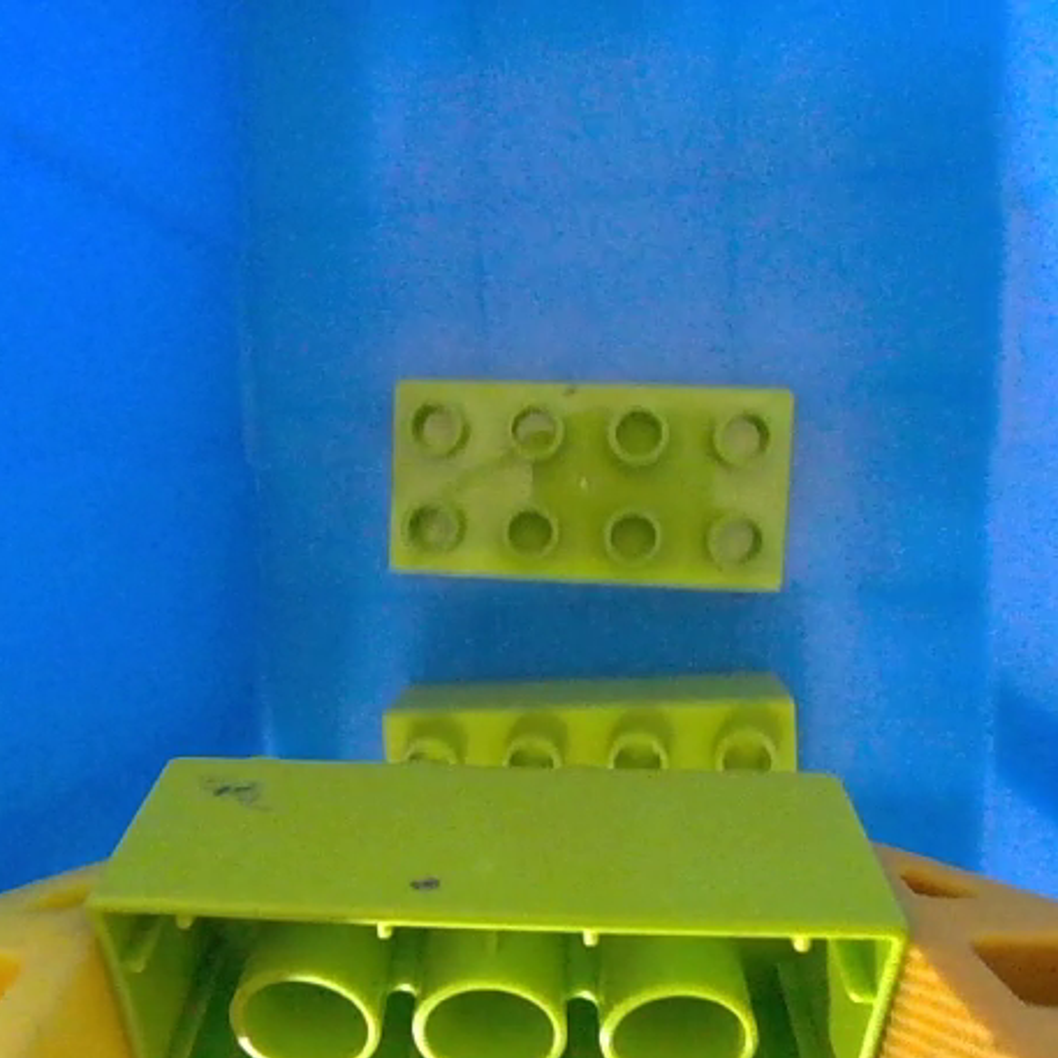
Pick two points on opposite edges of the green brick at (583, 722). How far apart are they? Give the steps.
Actual span ≈ 6.4 cm
Edges: (385, 722), (795, 722)
Span in pixels = 795 − 385 = 410 px
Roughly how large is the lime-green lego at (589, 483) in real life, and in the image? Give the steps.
Actual span ≈ 6.2 cm
Edges: (395, 478), (786, 490)
Span in pixels = √((786 − 395)² + (490 − 478)²) = 391 px
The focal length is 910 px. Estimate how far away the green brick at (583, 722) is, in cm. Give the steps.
Distance = focal length × actual span / span in pixels = 910 × 6.4 / 410 = 14.2 cm
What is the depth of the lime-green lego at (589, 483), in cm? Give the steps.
Distance = focal length × actual span / span in pixels = 910 × 6.2 / 391 = 14.4 cm
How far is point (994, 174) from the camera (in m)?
0.142
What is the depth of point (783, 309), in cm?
14.9
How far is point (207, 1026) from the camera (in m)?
0.083
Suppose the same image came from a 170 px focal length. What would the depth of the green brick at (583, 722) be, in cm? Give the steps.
Distance = focal length × actual span / span in pixels = 170 × 6.4 / 410 = 2.7 cm
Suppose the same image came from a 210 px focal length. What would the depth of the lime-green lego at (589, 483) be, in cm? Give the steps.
Distance = focal length × actual span / span in pixels = 210 × 6.2 / 391 = 3.3 cm
